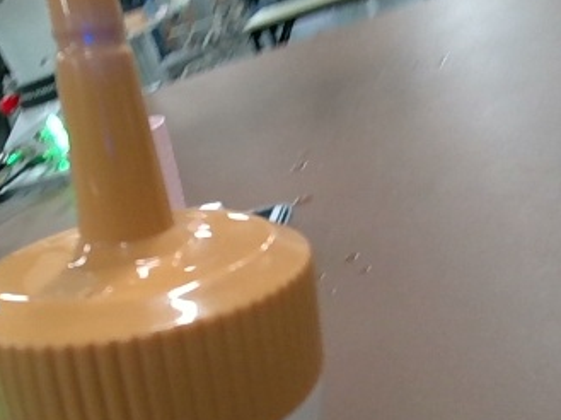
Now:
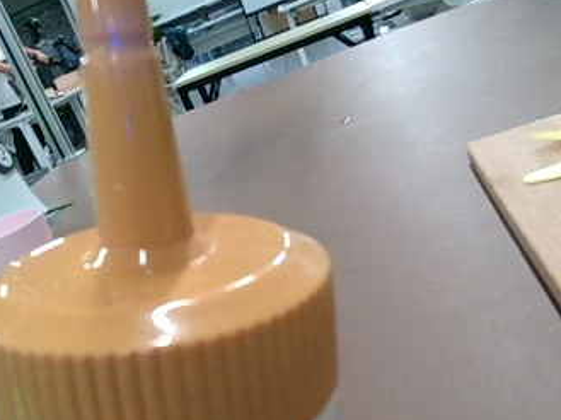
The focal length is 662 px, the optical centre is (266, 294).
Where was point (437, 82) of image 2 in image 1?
[543, 26]
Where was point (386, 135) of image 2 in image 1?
[491, 76]
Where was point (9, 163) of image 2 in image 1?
hidden
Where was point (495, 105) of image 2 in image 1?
out of view
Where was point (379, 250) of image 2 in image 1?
[499, 182]
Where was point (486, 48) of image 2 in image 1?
out of view
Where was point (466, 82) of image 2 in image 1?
out of view
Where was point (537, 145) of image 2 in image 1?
out of view
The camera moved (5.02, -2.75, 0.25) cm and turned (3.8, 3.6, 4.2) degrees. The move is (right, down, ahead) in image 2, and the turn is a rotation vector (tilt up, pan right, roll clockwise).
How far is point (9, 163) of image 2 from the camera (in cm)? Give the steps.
Match in image 1: hidden, so can't triangulate
Depth ≈ 104.8 cm
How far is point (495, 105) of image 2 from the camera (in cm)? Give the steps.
Match in image 1: out of view, so can't triangulate
Depth ≈ 71.6 cm
